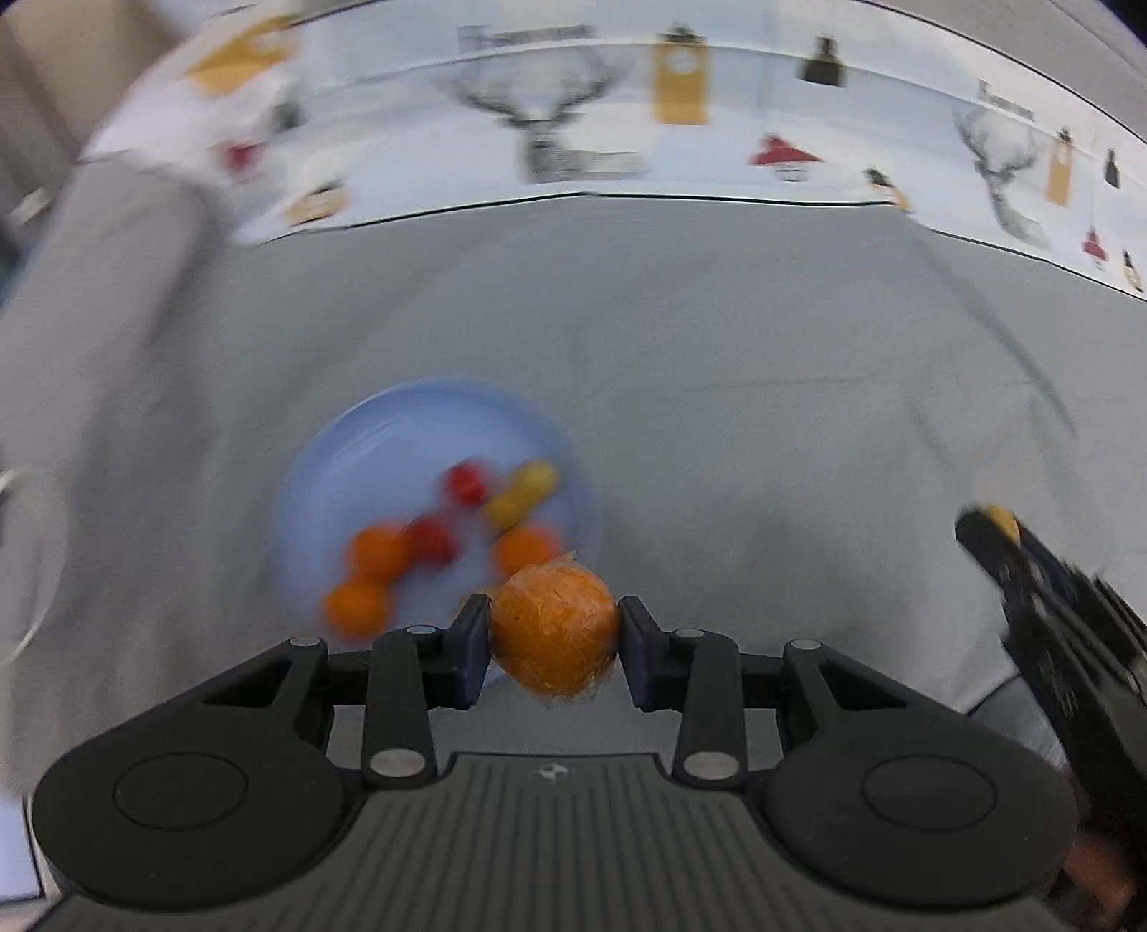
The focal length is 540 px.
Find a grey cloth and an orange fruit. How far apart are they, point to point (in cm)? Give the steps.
Grey cloth: at (786, 396), depth ~ 36.5 cm
Orange fruit: at (380, 555), depth ~ 29.4 cm
Offset across the image ~ 29.0 cm
Depth offset = 36.5 - 29.4 = 7.1 cm
Straight-line distance = sqrt(offset across the image**2 + depth offset**2) = sqrt(29.0**2 + 7.1**2) = 29.9 cm
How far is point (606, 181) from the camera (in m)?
0.448
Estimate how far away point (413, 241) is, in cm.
41.8
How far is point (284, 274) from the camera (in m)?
0.405
